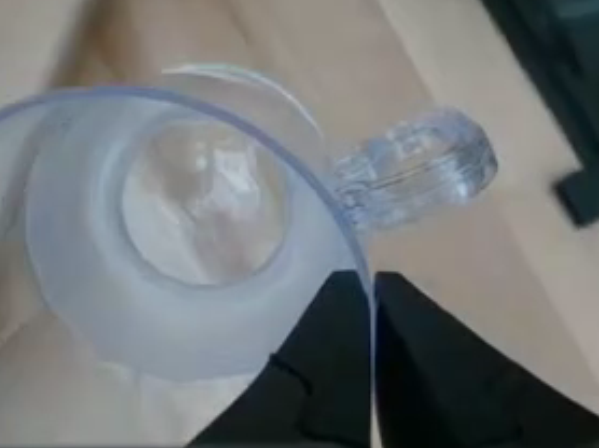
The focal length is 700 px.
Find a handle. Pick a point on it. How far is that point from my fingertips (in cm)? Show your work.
Where the fingertips would meet: pixel (370, 309), depth: about 11.0 cm
Handle: pixel (421, 169), depth: about 13.6 cm
Ahead = object depth - fingertip depth = 13.6 - 11.0 = 2.6 cm
Right of the fingertips: about 1.3 cm
Down from the fingertips: about -2.3 cm
Distance = sqrt(ahead^2 + right^2 + down^2) = sqrt(2.6^2 + 1.3^2 + (-2.3)^2) = 3.7 cm
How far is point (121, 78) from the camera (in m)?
0.361
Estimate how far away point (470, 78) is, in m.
0.342
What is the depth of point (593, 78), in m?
0.338
